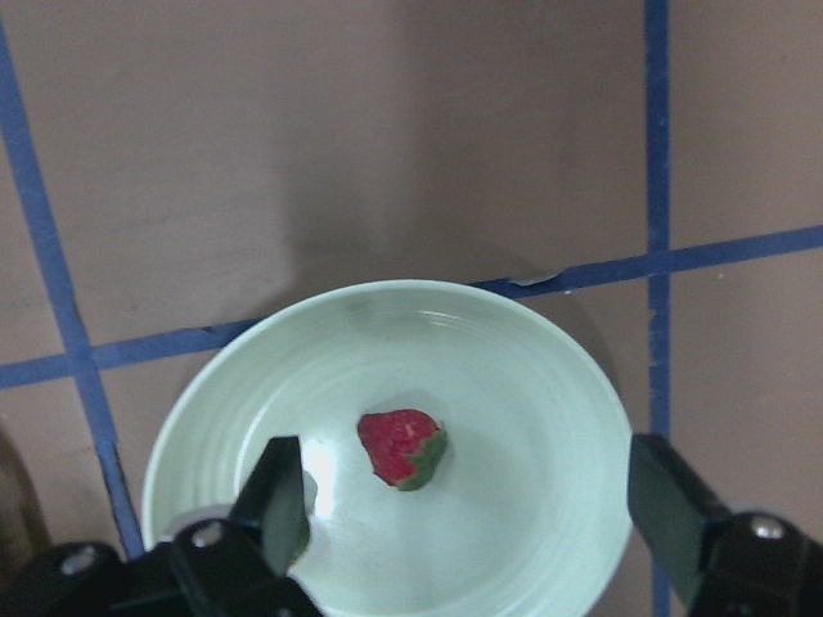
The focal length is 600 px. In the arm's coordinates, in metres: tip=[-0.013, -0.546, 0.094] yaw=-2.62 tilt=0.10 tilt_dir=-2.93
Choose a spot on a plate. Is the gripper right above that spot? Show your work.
Plate: at (518, 526)
Spot straight below the gripper: (434, 351)
Gap right in the picture ≈ 0.039 m
Gap up in the picture ≈ -0.087 m
Picture right, in the arm's axes = (cos(yaw), sin(yaw)) = (cos(-2.62), sin(-2.62)) = (-0.867, -0.498)
Picture up, in the arm's axes = (-sin(yaw), cos(yaw)) = (0.498, -0.867)
Move = gap right · picture right + gap up · picture up = 0.039 · (-0.867, -0.498) + (-0.087) · (0.498, -0.867) = (-0.077, 0.056) m
Target = tip + move = (-0.013, -0.546) + (-0.077, 0.056) = (-0.090, -0.490) m
Distance to move = √((-0.077)² + 0.056²) = 0.095 m
Lined up (within 0.02 m)? 0.095 ≥ 0.02, so no
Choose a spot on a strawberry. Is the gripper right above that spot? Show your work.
Strawberry: at (404, 442)
Spot straight below the gripper: (434, 351)
Gap right in the picture ≈ -0.014 m
Gap up in the picture ≈ -0.028 m
Picture right, in the arm's axes = (cos(yaw), sin(yaw)) = (cos(-2.62), sin(-2.62)) = (-0.867, -0.498)
Picture up, in the arm's axes = (-sin(yaw), cos(yaw)) = (0.498, -0.867)
Move = gap right · picture right + gap up · picture up = -0.014 · (-0.867, -0.498) + (-0.028) · (0.498, -0.867) = (-0.002, 0.031) m
Target = tip + move = (-0.013, -0.546) + (-0.002, 0.031) = (-0.015, -0.515) m
Distance to move = √((-0.002)² + 0.031²) = 0.031 m
Lined up (within 0.02 m)? 0.031 ≥ 0.02, so no
